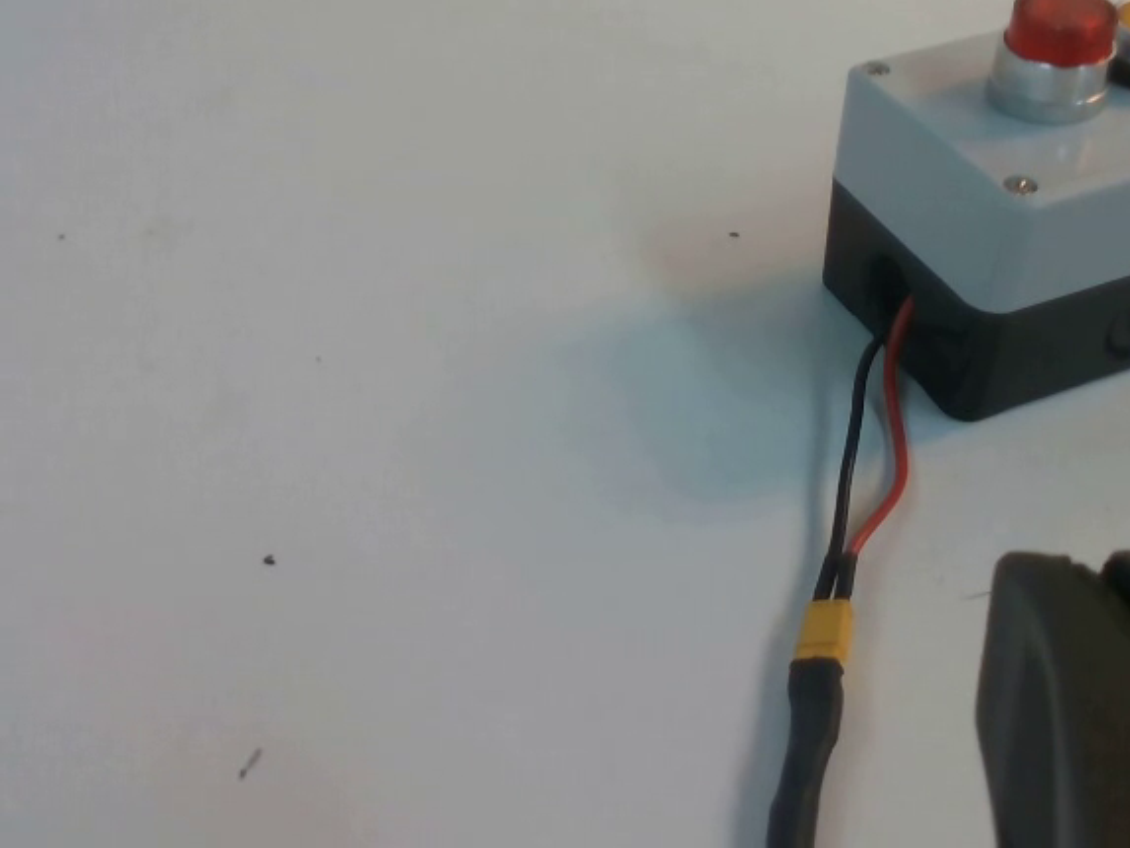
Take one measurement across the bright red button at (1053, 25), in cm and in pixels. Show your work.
Real size: about 2.3 cm
Edges: (1012, 19), (1116, 35)
Size in pixels = sqrt((1116 - 1012)^2 + (35 - 19)^2) = 105 px
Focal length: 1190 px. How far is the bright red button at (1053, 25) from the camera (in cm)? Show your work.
Depth = focal length * real size / size in pixels = 1190 * 2.3 / 105 = 26.1 cm
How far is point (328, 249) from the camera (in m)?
0.369
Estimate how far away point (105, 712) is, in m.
0.251
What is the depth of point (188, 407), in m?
0.319
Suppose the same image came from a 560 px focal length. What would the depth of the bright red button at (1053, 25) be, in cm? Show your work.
Depth = focal length * real size / size in pixels = 560 * 2.3 / 105 = 12.3 cm
